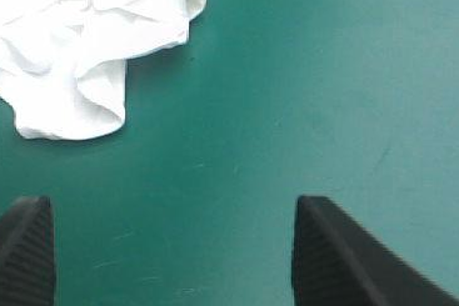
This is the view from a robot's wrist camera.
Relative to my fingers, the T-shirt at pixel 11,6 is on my left.
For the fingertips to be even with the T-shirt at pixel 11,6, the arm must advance 15.1 in.
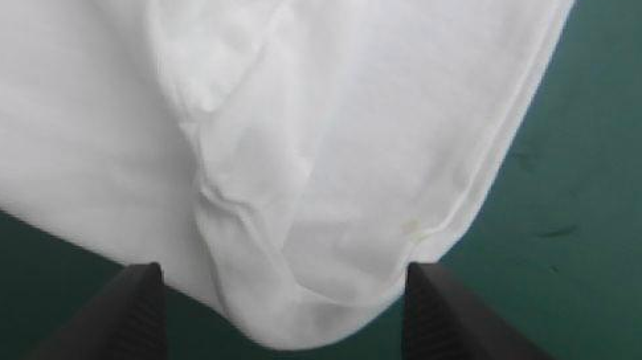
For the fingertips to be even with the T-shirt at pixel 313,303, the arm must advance 1.3 in.
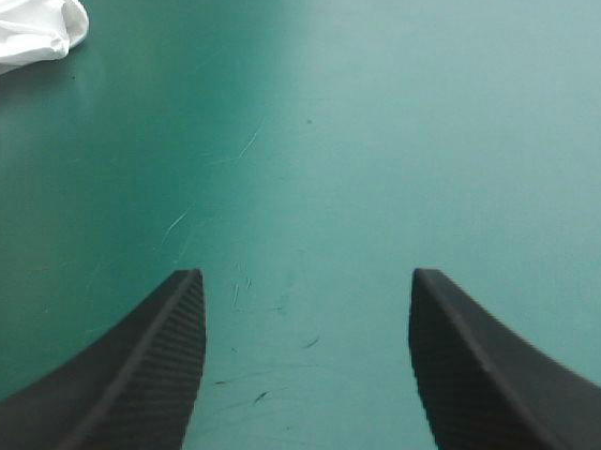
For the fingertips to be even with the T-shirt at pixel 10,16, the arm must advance 11.3 in.
